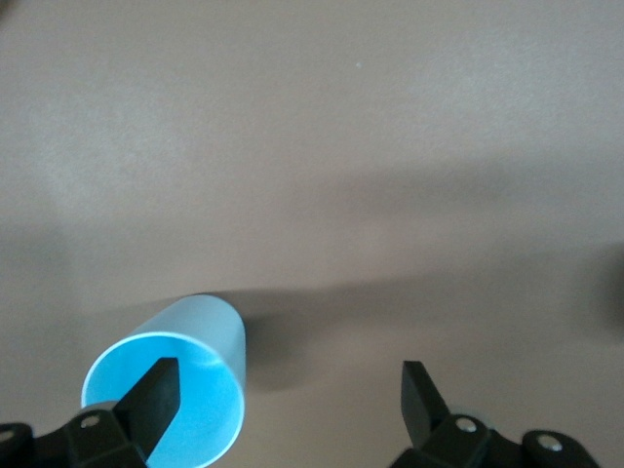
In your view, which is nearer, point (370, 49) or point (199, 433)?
point (199, 433)

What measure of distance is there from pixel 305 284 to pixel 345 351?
5.8cm

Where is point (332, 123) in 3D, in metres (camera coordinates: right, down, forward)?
(0.011, -0.073, 0.238)

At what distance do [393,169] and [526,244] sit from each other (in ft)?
0.36

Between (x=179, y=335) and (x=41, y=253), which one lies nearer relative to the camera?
(x=179, y=335)

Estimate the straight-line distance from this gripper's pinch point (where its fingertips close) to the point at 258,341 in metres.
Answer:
0.10

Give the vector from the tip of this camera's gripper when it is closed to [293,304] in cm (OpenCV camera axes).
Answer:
(-0.4, -1.7, 9.6)

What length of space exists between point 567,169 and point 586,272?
2.99 inches

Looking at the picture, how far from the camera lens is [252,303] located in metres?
0.26

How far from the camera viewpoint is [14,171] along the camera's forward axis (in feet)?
0.77

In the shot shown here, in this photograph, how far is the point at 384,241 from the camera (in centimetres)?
25.5

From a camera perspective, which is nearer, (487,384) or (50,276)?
(50,276)

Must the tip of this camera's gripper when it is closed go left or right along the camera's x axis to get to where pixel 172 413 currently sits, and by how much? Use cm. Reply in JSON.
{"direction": "left", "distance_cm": 4.5}

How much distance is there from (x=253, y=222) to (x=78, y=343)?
0.15m

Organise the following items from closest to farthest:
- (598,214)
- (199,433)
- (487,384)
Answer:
1. (199,433)
2. (598,214)
3. (487,384)

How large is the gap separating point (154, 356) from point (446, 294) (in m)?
0.20

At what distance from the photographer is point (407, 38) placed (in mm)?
231

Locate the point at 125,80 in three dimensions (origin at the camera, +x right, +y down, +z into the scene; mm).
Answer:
(-115, -96, 228)

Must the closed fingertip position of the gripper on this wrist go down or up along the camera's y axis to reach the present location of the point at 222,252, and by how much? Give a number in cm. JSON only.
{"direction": "up", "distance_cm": 5.3}

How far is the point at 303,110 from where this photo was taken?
236mm

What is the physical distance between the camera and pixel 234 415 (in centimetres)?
19.2

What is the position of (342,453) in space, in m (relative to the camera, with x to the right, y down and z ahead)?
(0.021, 0.164, 0.285)

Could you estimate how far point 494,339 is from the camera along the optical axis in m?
0.27

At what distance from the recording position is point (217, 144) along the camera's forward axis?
238mm

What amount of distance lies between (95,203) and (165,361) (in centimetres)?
14.5

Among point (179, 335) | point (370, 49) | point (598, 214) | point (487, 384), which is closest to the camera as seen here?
point (179, 335)

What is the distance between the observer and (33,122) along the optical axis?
9.04 inches
